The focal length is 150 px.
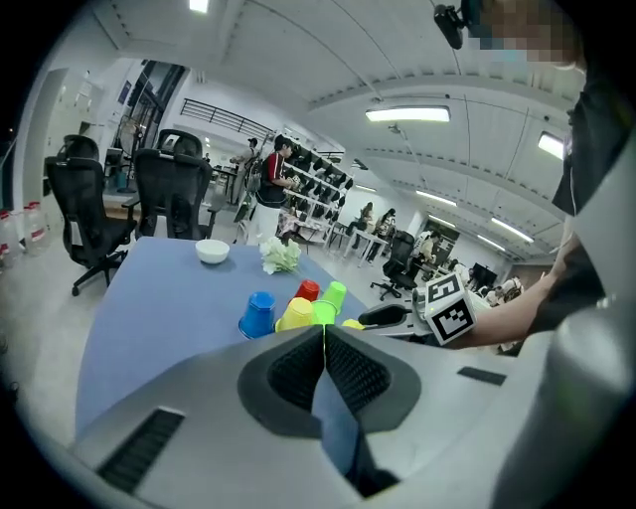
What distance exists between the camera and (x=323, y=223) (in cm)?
348.3

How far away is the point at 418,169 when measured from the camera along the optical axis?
10.241 ft

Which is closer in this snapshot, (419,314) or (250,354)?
(250,354)

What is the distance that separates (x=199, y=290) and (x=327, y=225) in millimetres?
3393

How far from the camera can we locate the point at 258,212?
1.93m

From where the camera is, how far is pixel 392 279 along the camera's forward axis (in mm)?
2303

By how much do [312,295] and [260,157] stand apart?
2.87 m

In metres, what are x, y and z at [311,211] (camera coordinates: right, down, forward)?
(-0.221, -0.901, 3.153)

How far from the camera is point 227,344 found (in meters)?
0.22

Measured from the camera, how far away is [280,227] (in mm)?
2178

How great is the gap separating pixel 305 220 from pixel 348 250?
1.61 metres

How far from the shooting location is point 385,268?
8.027 feet

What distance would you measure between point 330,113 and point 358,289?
3.46m

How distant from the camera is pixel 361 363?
66mm

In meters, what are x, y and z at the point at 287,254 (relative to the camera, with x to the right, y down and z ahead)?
(-0.126, 0.003, 0.546)

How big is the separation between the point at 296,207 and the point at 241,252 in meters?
2.50

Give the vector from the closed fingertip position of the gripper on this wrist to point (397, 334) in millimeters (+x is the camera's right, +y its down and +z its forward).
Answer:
(110, 75, 94)

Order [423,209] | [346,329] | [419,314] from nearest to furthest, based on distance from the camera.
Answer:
[346,329] → [419,314] → [423,209]

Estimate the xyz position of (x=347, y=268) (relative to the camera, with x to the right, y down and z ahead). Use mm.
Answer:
(520, 325, 3023)

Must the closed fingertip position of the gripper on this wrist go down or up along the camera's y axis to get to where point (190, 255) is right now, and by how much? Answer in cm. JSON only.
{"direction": "up", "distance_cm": 4.4}

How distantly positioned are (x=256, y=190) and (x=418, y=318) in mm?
2153

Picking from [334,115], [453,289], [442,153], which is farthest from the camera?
[334,115]

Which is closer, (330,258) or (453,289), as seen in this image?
(453,289)

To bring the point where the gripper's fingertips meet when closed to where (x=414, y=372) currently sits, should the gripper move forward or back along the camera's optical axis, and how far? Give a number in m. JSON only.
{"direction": "back", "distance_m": 0.067}

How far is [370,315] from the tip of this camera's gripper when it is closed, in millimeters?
210

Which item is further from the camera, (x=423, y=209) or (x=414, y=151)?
(x=423, y=209)

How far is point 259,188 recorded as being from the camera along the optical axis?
1.81m
